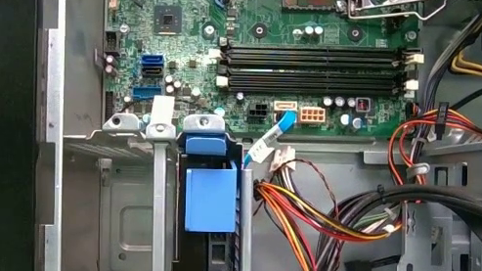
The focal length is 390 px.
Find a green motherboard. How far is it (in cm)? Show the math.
Location: (263, 3)
Opposite edges: (106, 37), (417, 40)
Size in the image = sqrt((417 - 106)^2 + (40 - 37)^2) = 311 px
Actual size: about 24.0 cm
Distance from the camera = focal length * actual size / size in the image = 390 * 24.0 / 311 = 30.1 cm
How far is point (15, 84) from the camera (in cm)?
14.3
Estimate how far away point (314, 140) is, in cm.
30.5
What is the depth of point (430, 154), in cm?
27.1
